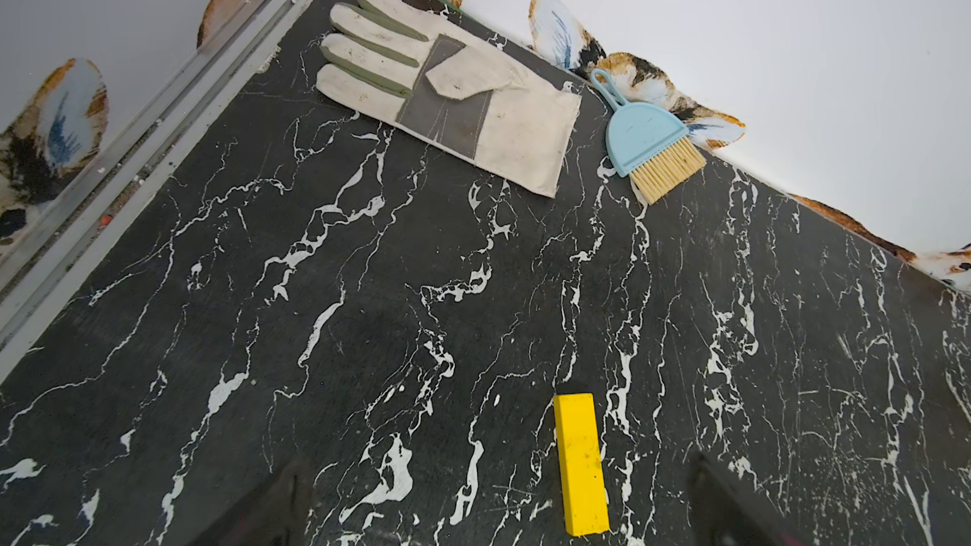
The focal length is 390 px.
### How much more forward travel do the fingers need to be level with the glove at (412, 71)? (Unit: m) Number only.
0.346

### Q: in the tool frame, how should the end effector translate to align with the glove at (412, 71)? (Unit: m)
left 0.086, up 0.070

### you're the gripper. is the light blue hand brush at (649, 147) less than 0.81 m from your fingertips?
yes

